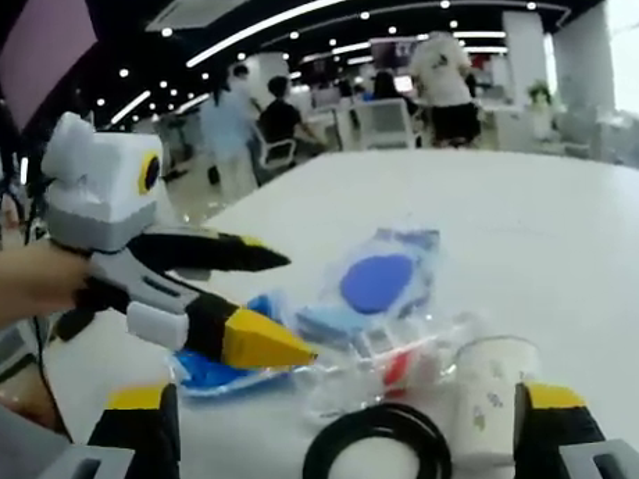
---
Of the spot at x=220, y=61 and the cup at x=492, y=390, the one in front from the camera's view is the cup at x=492, y=390.
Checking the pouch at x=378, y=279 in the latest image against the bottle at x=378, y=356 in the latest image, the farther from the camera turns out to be the pouch.
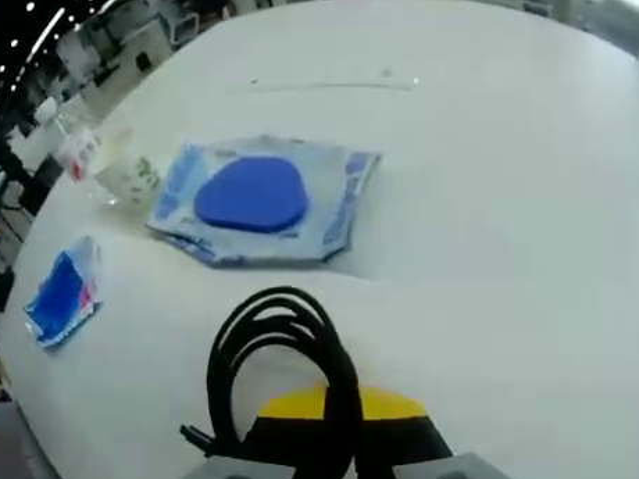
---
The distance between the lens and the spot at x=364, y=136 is 26.7 cm.
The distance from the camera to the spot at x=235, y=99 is 37.6 cm.
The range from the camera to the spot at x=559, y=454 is 9.5 cm.
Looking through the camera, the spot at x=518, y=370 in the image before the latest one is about 13.8 cm away.
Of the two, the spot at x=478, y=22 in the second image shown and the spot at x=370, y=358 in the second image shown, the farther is the spot at x=478, y=22 in the second image shown.
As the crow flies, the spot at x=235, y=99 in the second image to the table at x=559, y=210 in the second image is 40.8 cm.
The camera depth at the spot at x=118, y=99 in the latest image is 300.1 cm.
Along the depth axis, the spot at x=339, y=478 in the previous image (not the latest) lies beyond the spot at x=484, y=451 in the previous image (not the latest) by 4.5 cm.
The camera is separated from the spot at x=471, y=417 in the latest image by 12.9 cm.
